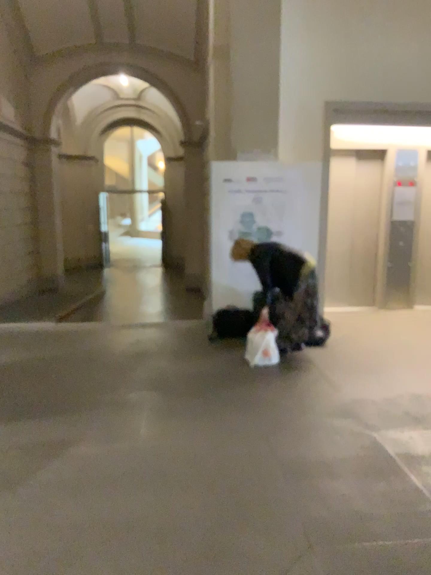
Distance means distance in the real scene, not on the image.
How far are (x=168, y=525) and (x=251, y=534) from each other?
39 cm

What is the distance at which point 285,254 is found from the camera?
4.68m

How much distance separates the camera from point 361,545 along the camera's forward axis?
215cm

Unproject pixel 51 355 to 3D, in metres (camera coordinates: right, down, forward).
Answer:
(-1.61, 0.67, 4.75)

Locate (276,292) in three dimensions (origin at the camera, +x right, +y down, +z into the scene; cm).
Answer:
(58, 6, 473)

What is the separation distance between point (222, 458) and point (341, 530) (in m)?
0.83

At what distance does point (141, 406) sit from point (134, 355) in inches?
48.1

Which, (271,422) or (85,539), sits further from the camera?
(271,422)

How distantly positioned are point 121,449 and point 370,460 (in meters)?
1.49

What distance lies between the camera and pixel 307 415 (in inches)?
136

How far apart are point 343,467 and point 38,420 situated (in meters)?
2.05

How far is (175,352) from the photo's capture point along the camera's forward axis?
16.0 feet

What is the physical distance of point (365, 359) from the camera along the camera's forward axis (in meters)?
4.67

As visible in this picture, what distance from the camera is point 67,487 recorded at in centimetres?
258

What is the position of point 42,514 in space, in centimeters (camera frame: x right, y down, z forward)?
(-85, 111, 237)

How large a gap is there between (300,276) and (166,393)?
172cm

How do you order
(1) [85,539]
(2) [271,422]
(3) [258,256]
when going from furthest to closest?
(3) [258,256], (2) [271,422], (1) [85,539]

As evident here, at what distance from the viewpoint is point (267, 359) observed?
177 inches

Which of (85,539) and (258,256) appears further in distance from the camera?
(258,256)

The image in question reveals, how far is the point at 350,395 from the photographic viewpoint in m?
3.81

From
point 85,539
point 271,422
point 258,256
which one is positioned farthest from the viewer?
point 258,256

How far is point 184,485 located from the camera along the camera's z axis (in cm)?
261
